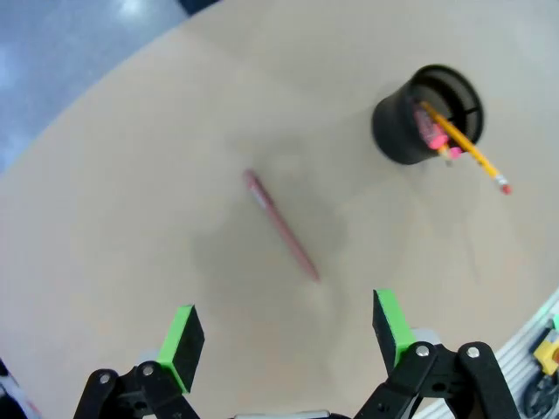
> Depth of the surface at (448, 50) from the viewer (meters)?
0.331
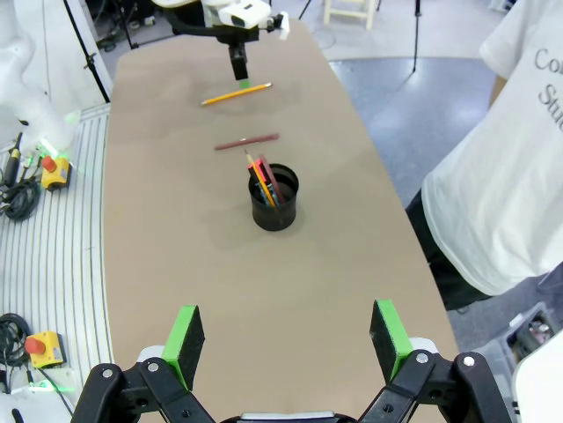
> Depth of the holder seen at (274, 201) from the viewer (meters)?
0.550
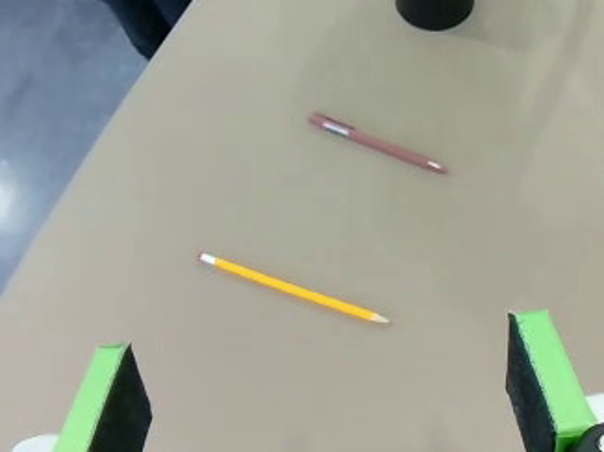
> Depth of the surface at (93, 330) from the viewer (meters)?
0.616
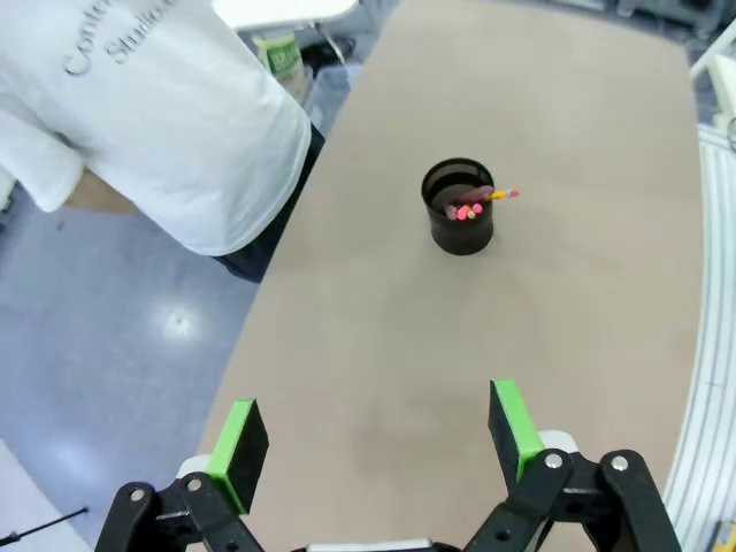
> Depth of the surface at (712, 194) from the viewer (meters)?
0.583
